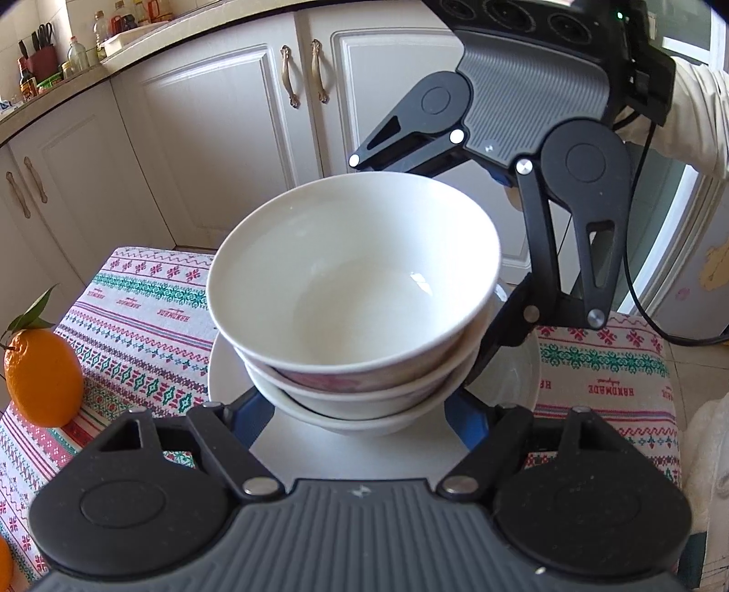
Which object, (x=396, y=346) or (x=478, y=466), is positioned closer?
(x=478, y=466)

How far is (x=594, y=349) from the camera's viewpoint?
0.205m

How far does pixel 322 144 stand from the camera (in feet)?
2.263

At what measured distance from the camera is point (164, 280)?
295mm

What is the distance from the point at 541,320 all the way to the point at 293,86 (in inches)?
26.66

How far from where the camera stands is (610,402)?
175 mm

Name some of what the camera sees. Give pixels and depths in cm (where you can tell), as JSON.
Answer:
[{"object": "worktop", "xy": [137, 308], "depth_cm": 27.3}, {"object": "white plate", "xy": [228, 378]}]

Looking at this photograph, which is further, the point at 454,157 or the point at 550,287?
the point at 454,157

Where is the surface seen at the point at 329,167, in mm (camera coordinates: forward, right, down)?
(733, -74, -318)

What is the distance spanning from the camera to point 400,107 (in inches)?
6.76

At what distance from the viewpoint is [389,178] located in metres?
0.148

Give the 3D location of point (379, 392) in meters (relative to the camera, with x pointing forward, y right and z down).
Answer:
(0.098, 0.005, 0.025)

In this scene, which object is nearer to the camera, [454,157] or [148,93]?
[454,157]

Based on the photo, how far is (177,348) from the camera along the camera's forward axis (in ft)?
0.780

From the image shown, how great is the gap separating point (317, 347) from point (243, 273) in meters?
0.042

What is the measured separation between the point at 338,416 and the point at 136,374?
206mm

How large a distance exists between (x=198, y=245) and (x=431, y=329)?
111.8 cm

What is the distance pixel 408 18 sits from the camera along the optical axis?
1.431ft
